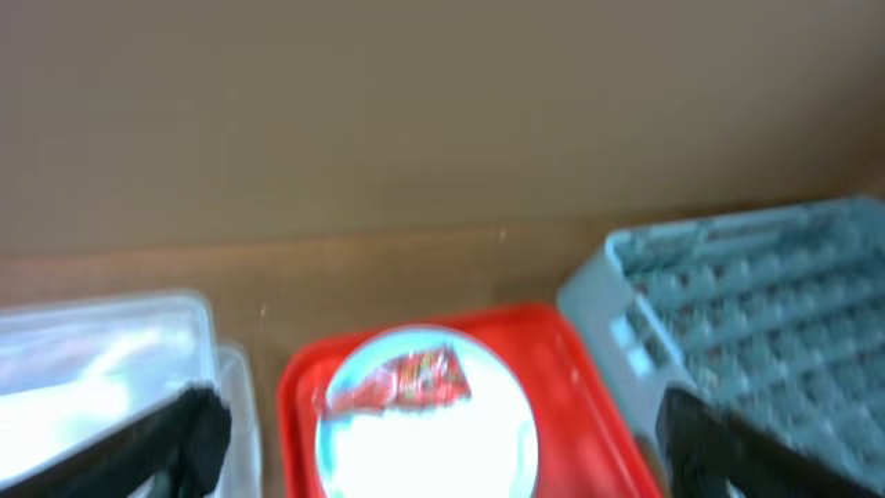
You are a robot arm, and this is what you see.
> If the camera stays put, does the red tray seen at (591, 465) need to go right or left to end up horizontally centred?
left
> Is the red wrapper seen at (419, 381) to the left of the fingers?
yes
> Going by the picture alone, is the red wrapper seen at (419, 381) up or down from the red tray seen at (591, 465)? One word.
up
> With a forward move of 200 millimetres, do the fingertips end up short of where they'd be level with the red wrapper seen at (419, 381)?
yes
